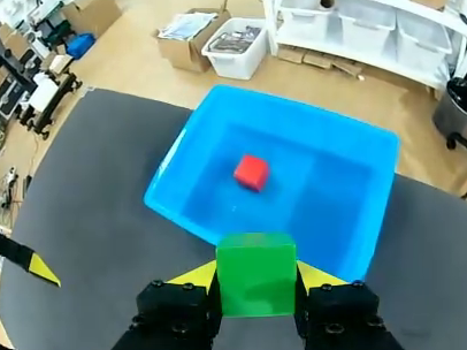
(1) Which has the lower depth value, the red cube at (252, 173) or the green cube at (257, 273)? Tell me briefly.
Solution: It looks like the green cube is nearer.
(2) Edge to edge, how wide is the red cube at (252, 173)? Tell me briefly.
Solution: 3.6 cm, roughly.
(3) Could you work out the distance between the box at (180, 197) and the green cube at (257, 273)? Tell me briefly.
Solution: Approximately 21.4 cm.
